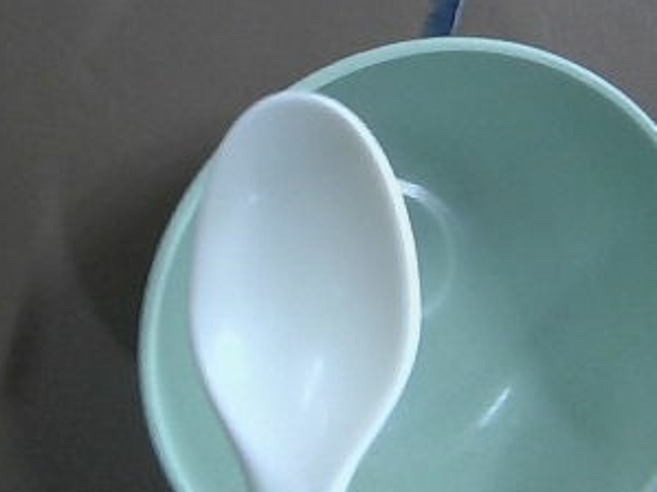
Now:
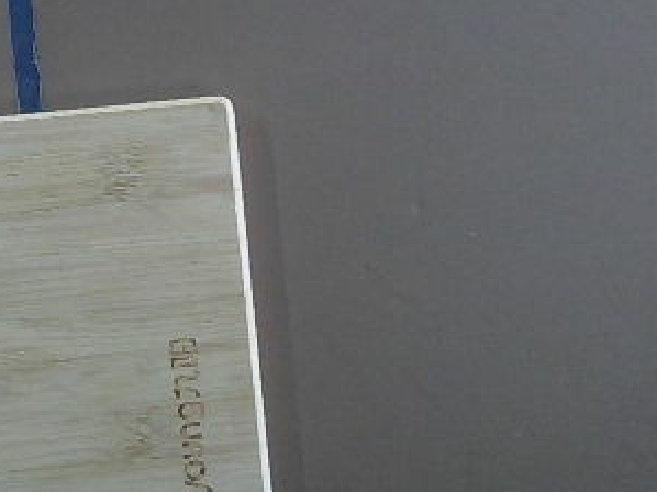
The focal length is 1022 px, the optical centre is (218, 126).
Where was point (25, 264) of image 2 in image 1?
out of view
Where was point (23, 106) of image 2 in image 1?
out of view
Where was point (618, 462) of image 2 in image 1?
out of view
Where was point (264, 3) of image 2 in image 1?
out of view
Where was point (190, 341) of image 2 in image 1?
out of view
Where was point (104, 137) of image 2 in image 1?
out of view
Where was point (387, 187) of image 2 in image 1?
out of view
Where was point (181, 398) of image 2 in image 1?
out of view
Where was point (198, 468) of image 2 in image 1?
out of view
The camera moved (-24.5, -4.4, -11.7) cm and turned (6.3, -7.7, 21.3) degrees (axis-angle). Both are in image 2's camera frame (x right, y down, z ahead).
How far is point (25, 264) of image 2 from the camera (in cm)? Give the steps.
In image 1: out of view, so can't triangulate
Estimated depth ~ 37.3 cm
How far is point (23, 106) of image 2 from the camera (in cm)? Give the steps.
In image 1: out of view, so can't triangulate
Estimated depth ~ 38.5 cm
